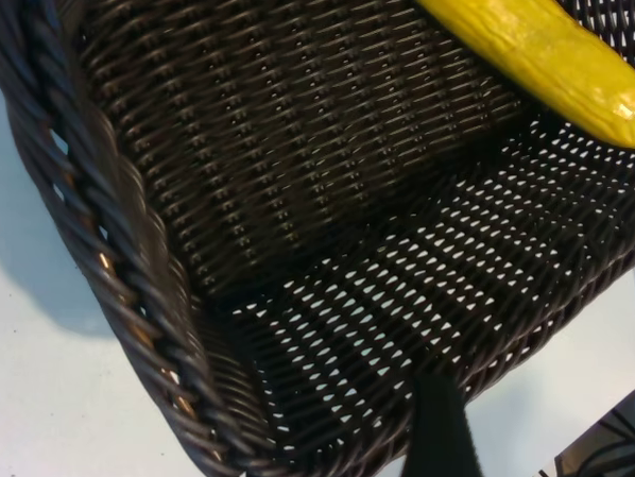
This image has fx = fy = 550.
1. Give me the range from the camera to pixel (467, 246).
24.3 centimeters
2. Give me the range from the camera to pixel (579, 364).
42.7 centimeters
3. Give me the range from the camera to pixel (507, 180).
27.6 centimeters
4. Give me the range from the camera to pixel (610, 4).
28.4 centimeters
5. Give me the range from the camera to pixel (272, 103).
22.5 centimeters
